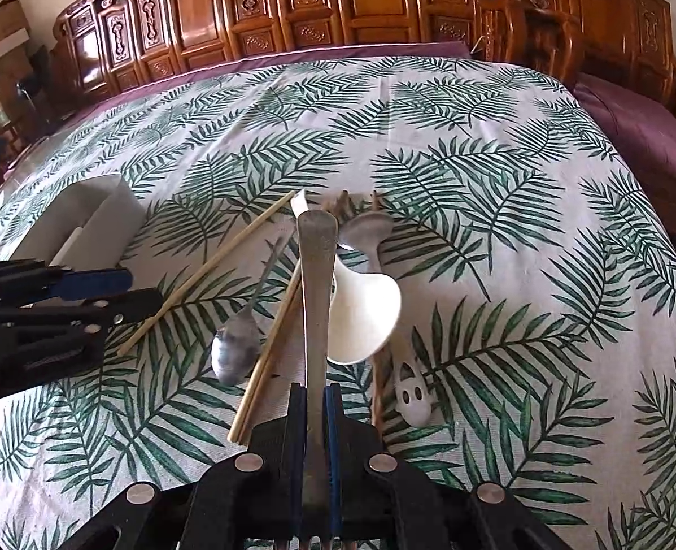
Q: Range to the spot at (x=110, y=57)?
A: It's about 117.9 centimeters away.
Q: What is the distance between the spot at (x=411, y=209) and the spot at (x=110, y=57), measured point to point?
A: About 179.0 centimeters apart.
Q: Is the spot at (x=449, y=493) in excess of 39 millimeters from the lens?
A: Yes
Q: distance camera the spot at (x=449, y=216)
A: Close to 26.0 centimeters.
